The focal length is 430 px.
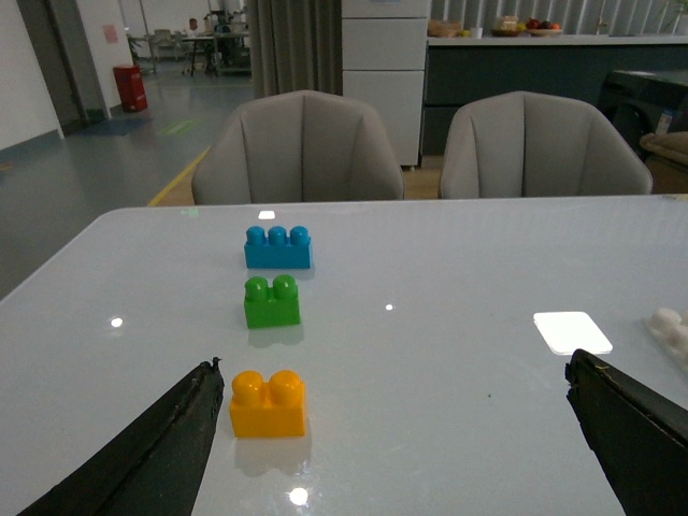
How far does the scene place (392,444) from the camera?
379 mm

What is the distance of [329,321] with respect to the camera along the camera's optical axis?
0.532 m

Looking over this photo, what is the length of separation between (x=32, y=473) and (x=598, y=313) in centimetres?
61.8

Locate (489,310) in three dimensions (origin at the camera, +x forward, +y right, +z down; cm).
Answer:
(54.8, 18.6, 5.9)

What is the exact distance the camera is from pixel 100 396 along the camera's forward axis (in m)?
0.435

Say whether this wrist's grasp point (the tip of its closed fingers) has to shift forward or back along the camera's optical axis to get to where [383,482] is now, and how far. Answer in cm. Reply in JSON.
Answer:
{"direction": "forward", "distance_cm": 24.6}

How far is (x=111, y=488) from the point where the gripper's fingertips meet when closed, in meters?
0.059

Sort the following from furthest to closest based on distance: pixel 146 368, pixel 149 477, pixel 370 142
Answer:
pixel 370 142, pixel 146 368, pixel 149 477

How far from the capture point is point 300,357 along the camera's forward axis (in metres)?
0.477

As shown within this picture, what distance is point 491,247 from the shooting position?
70.6 cm

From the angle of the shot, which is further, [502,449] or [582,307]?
[582,307]

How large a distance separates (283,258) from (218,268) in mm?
105

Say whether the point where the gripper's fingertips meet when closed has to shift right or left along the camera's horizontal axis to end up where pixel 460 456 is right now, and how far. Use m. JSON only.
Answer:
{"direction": "right", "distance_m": 0.092}

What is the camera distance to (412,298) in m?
0.576

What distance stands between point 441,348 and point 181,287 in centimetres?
36.9

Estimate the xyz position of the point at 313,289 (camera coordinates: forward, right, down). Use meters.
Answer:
(0.596, -0.042, 0.036)

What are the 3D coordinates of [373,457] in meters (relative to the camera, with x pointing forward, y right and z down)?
(0.367, 0.025, 0.166)

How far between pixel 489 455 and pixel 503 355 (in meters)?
0.135

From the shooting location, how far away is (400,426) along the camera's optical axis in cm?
39.4

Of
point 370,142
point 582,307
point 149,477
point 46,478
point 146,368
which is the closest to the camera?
point 149,477

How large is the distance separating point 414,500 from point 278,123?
879 mm

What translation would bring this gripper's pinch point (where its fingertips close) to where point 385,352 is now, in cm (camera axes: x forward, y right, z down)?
(38.2, 3.8, 7.8)

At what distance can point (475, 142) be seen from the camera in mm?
977

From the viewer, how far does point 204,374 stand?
0.298 ft

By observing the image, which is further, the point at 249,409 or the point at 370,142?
the point at 370,142

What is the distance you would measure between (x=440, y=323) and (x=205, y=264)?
1.201 feet

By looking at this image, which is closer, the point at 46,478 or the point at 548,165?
the point at 46,478
